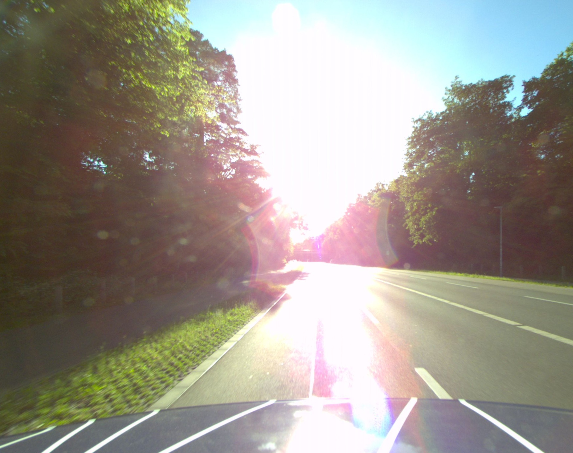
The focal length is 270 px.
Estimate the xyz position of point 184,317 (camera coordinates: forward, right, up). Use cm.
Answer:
(845, -298, -277)

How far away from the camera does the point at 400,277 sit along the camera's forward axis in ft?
67.8

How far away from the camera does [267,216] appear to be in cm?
5257

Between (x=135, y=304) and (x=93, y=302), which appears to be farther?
(x=135, y=304)

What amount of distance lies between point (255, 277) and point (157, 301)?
48.3 feet

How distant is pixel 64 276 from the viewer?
11810 millimetres

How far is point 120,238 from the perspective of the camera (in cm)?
1270

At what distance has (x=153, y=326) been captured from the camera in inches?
295

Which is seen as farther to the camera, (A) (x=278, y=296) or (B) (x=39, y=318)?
(A) (x=278, y=296)

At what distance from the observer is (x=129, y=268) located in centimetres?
1485

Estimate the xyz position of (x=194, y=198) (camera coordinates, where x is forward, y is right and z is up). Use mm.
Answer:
(17268, -5182, 1524)

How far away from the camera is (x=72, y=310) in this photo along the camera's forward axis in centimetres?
969

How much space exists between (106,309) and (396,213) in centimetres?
5201

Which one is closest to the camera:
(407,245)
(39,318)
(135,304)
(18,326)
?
(18,326)

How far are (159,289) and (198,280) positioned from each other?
3.15 meters

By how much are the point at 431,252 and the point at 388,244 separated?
10.3m

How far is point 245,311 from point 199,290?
24.7ft

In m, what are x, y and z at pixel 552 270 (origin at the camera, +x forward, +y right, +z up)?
(16.50, 18.45, -2.96)

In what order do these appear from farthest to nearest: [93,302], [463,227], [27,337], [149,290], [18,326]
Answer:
[463,227]
[149,290]
[93,302]
[18,326]
[27,337]

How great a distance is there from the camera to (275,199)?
59.1 meters

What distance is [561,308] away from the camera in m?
6.73

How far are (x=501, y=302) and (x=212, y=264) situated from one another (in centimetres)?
2521

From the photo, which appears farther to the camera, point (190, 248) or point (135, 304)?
point (190, 248)
